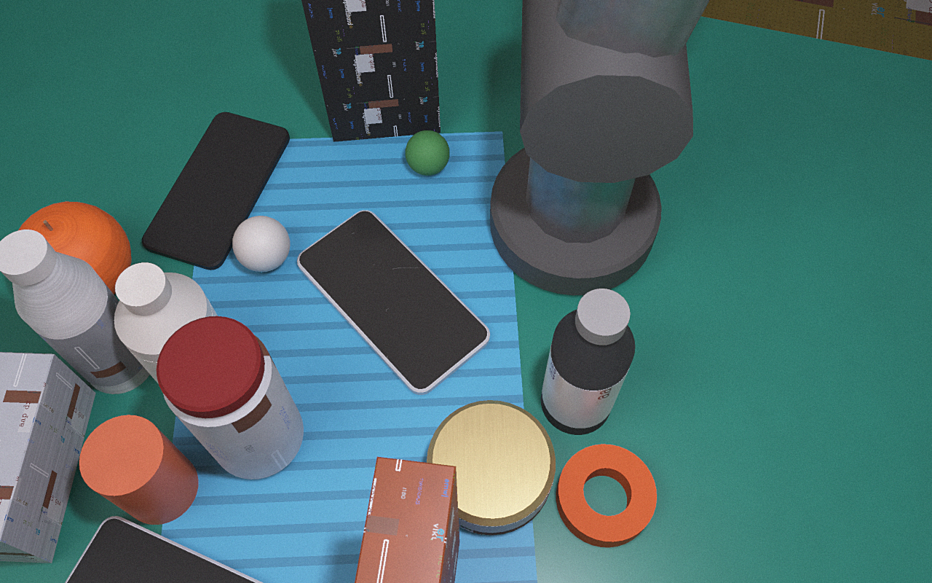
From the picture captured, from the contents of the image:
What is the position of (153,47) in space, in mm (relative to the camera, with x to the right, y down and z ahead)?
(-283, -221, 777)

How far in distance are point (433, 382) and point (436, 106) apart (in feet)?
0.760

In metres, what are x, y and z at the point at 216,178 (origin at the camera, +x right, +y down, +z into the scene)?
(-0.203, -0.092, 0.699)

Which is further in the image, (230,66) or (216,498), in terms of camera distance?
(230,66)

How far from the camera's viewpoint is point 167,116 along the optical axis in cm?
74.0

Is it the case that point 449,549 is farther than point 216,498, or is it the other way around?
point 216,498

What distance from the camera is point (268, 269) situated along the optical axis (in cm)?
64.8

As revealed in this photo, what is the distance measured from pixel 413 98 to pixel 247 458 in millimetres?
312

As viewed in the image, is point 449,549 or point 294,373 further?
point 294,373

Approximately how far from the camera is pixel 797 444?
602mm

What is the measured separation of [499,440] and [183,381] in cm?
20.6

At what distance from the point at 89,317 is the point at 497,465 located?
0.274 meters

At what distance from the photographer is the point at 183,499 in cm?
56.8

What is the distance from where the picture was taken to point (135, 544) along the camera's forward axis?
563 millimetres

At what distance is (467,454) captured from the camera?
0.563 m

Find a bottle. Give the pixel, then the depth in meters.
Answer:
(69, 310), 0.521 meters

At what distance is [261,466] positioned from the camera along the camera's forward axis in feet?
1.855

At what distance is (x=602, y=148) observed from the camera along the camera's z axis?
51.0cm
